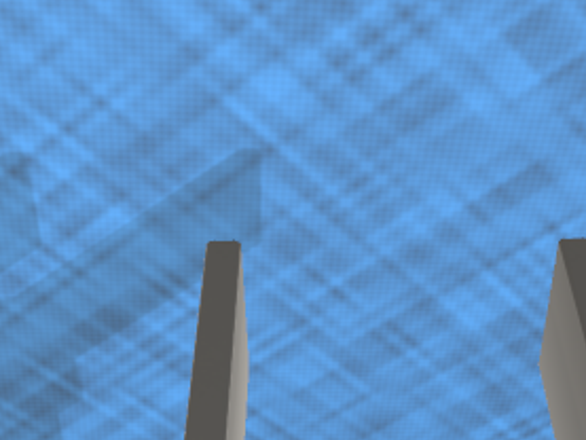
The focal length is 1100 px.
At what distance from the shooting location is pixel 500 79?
0.20 metres

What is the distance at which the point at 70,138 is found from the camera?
0.21m

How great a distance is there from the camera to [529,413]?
0.27 meters

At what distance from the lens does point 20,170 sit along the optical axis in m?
0.21

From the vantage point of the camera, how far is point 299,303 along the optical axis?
242 mm

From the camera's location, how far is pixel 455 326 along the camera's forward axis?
0.25 metres

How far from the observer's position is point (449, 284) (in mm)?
239
